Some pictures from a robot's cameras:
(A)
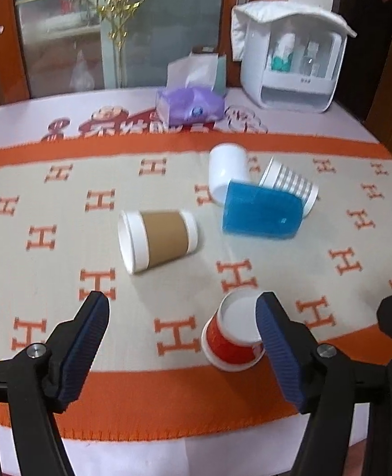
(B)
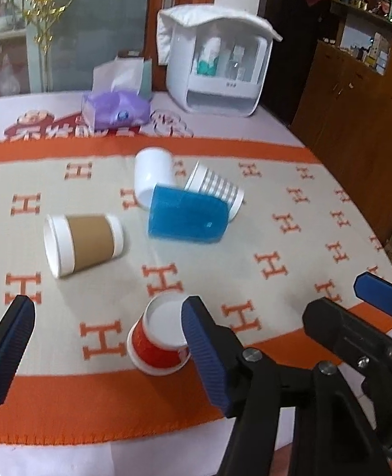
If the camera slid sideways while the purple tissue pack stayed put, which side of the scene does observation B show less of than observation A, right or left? left
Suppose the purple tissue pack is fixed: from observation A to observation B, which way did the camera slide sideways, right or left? right
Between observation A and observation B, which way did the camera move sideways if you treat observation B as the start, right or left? left
